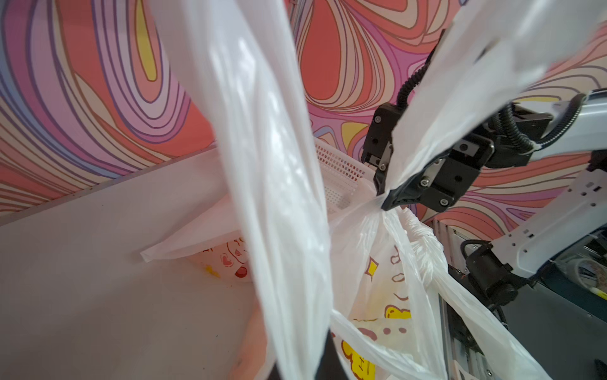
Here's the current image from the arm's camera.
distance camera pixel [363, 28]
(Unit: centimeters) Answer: approximately 63.8 centimeters
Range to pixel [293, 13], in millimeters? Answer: approximately 699 millimeters
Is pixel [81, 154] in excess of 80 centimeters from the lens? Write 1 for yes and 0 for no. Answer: 0
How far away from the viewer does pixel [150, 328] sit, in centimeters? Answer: approximately 28.1 centimeters
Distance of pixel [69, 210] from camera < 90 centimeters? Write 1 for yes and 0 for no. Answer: 1
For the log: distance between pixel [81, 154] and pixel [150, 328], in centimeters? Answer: approximately 34.0 centimeters
